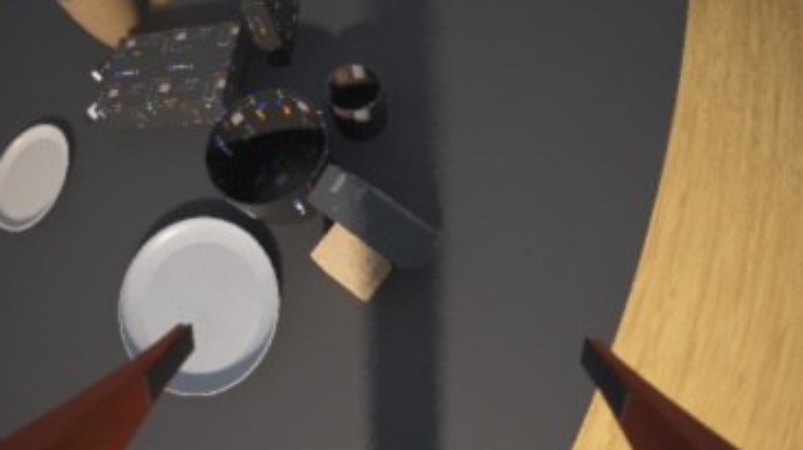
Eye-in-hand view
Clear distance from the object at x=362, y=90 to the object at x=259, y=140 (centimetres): 1.8 centimetres
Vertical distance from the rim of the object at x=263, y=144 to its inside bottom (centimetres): 8.4 centimetres
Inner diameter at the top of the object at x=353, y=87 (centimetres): 5.2 centimetres
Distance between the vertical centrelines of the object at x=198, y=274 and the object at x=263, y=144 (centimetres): 15.5 centimetres
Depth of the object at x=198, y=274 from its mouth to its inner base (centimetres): 1.4 centimetres
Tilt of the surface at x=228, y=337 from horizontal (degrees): 0°
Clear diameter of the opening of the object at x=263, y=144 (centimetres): 11.0 centimetres
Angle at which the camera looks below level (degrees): 72°
